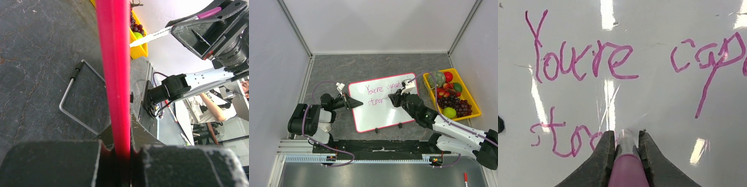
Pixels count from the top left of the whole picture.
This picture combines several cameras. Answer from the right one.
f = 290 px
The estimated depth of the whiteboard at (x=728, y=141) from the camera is 195 millimeters.
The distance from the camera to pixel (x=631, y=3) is 208 millimeters.
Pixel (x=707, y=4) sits 188 millimeters from the camera.
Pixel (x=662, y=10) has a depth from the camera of 200 millimeters.
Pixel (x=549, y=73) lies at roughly 244 millimeters from the camera.
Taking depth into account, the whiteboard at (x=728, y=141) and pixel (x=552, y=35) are 160 millimeters apart.
